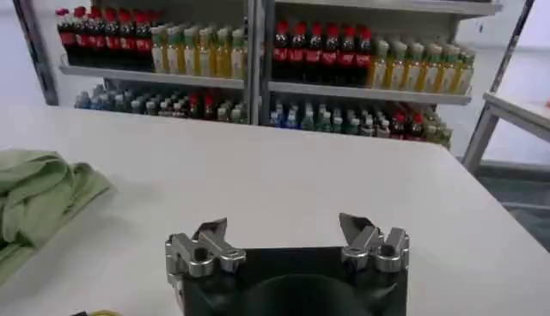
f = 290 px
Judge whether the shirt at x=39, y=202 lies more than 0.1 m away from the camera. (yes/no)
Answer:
Yes
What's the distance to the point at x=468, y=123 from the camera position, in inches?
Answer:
69.4 in
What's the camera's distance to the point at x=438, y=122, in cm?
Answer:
135.6 cm
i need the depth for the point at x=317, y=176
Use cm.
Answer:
45.3 cm
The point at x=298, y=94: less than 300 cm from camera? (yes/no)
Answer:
Yes
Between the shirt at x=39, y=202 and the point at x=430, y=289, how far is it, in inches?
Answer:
17.2 in
